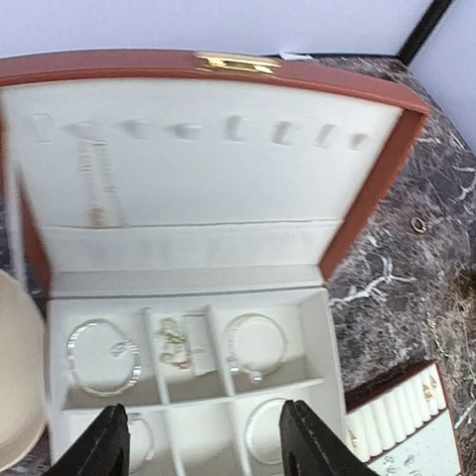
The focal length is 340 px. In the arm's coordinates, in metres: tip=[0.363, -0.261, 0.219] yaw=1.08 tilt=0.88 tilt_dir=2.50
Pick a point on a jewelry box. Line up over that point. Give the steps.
Jewelry box: at (189, 190)
Going straight down, the gripper lands at: (167, 402)
Error right in the image ≈ 0.003 m
Error up in the image ≈ 0.122 m
Image right, in the arm's axes = (cos(yaw), sin(yaw)) = (cos(1.08), sin(1.08)) = (0.471, 0.882)
Image up, in the arm's axes = (-sin(yaw), cos(yaw)) = (-0.882, 0.471)
Move = error right × image right + error up × image up = 0.003 × (0.471, 0.882) + 0.122 × (-0.882, 0.471) = (-0.106, 0.060) m
Target = tip + move = (0.363, -0.261) + (-0.106, 0.060) = (0.257, -0.201) m
Length of the move = √((-0.106)² + 0.060²) = 0.122 m
Lined up before moving (within 0.02 m)? 0.122 ≥ 0.02, so no
